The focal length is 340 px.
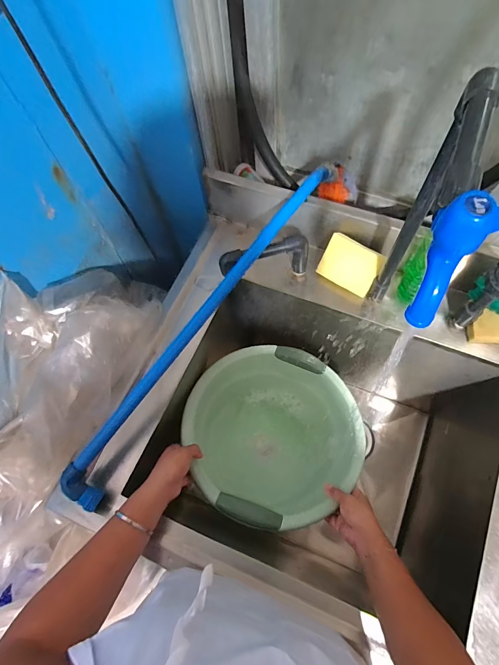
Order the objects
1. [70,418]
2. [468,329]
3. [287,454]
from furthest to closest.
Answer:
[287,454], [468,329], [70,418]

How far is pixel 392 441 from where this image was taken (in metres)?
0.85

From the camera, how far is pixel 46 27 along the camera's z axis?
508mm

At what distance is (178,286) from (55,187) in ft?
0.78

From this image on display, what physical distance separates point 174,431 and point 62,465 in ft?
0.57

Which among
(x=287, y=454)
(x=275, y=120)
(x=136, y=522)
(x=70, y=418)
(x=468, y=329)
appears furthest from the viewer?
(x=287, y=454)

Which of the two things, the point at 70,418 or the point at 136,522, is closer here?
the point at 136,522

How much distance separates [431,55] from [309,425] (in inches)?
25.99

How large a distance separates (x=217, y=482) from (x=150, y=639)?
0.50m

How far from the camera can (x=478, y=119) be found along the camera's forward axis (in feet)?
0.91

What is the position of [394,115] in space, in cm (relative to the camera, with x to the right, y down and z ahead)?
(23.2, -33.7, 56.5)

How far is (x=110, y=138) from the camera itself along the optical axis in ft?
2.15

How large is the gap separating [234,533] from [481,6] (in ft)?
3.37

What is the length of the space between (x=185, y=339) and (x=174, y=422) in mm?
159

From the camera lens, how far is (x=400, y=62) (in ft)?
1.66

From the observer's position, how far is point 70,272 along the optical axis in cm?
64.5

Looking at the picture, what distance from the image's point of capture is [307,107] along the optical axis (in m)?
0.62

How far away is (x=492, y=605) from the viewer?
0.41 metres

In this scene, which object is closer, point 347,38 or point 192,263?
point 347,38

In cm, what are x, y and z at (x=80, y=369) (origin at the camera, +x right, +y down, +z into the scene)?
(-23.3, 5.6, 48.6)

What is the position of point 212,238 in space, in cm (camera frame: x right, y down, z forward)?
(-6.9, -17.7, 69.4)

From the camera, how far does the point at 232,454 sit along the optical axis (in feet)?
2.44

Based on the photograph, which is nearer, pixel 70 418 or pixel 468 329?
pixel 70 418
